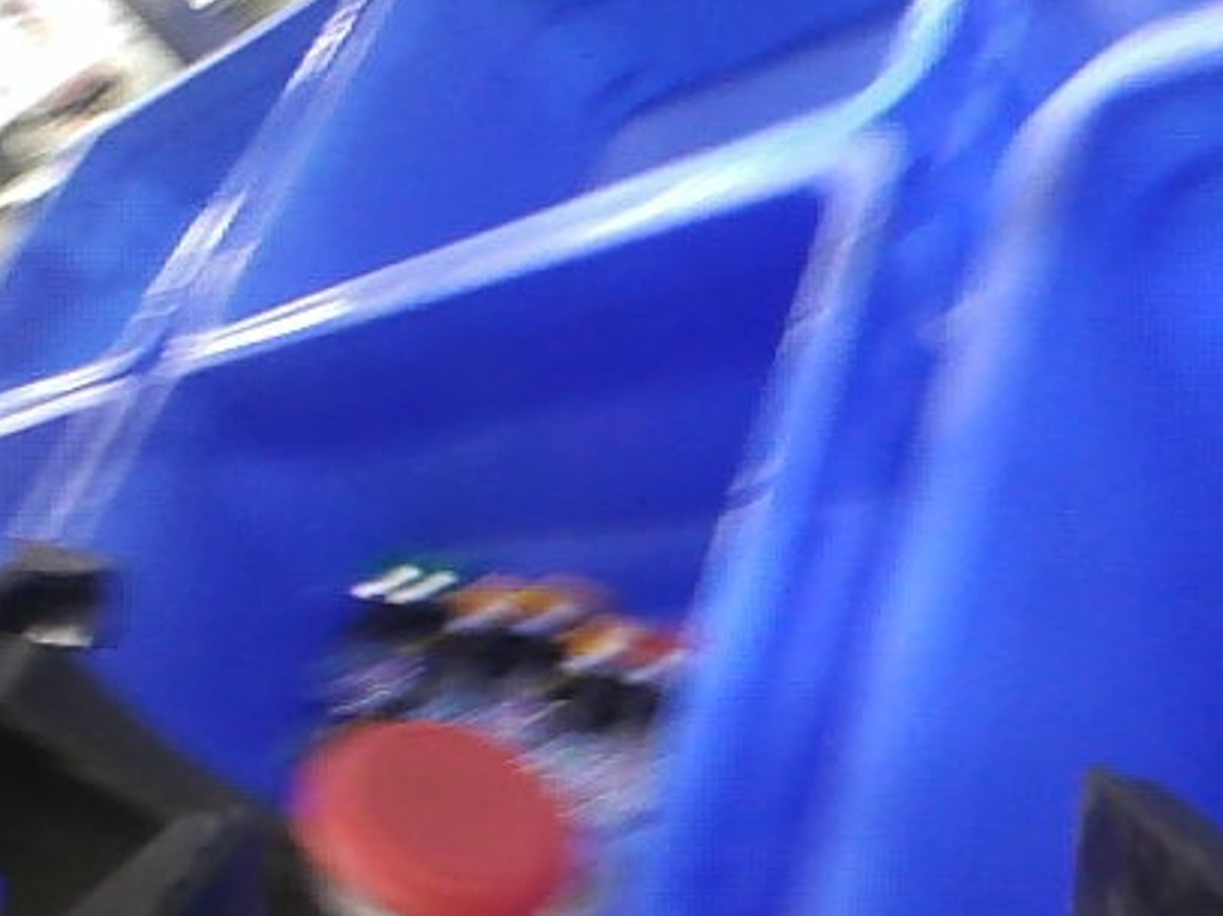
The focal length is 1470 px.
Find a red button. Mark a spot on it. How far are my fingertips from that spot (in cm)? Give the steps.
Where the fingertips would meet: pixel (666, 902), depth ~ 11.7 cm
Red button: pixel (440, 833), depth ~ 18.3 cm
Ahead = object depth - fingertip depth = 18.3 - 11.7 = 6.6 cm
Right of the fingertips ~ -2.8 cm
Down from the fingertips ~ 0.9 cm
Total distance = sqrt(ahead**2 + right**2 + down**2) = sqrt(6.6**2 + (-2.8)**2 + 0.9**2) = 7.2 cm
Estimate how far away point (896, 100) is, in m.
0.355
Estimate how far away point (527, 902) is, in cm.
18.4
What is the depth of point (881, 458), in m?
0.322
